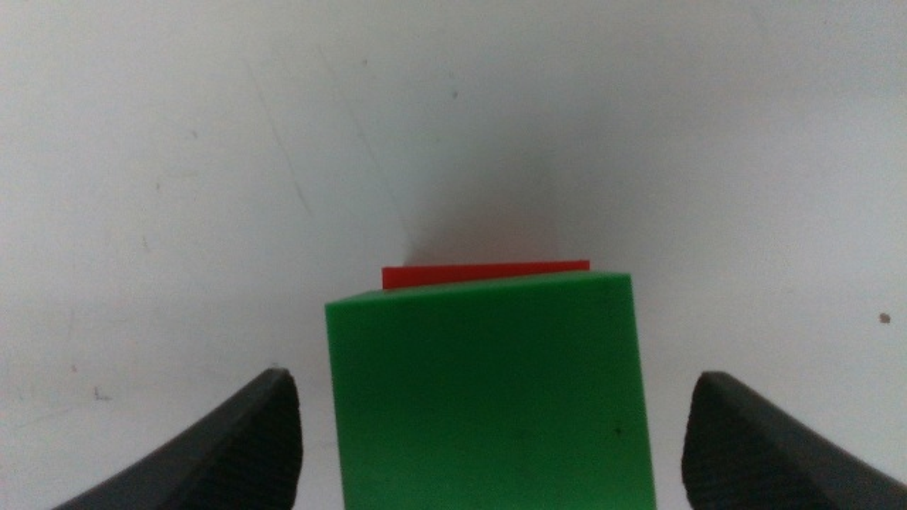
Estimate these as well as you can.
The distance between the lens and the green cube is 4.4 inches.
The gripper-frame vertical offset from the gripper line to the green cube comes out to 0.4 inches up.
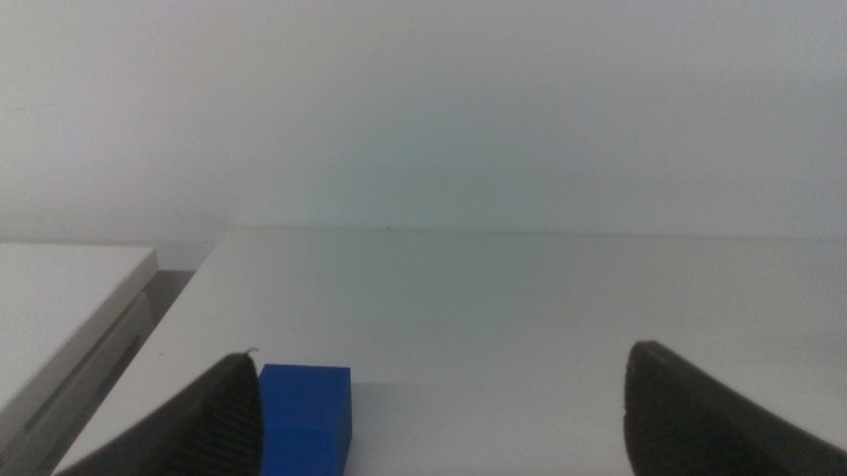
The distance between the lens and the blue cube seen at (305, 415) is 12.2 inches.
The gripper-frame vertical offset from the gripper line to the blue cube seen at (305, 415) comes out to 4.9 inches down.
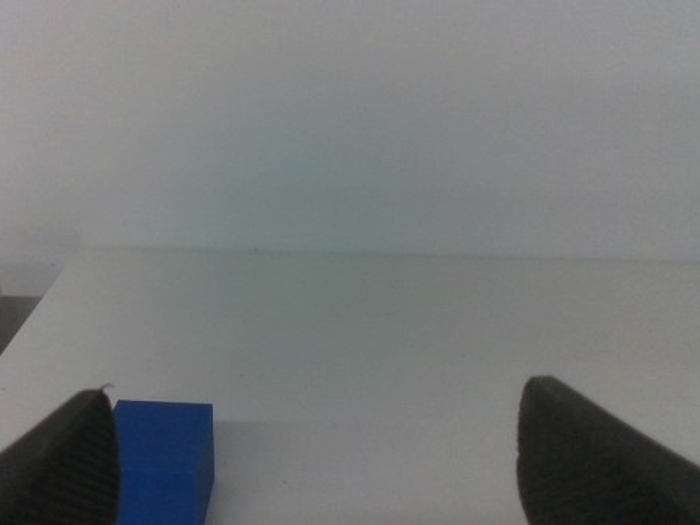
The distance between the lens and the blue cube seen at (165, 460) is 12.1 inches.
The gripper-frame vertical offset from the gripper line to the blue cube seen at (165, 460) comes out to 4.9 inches down.
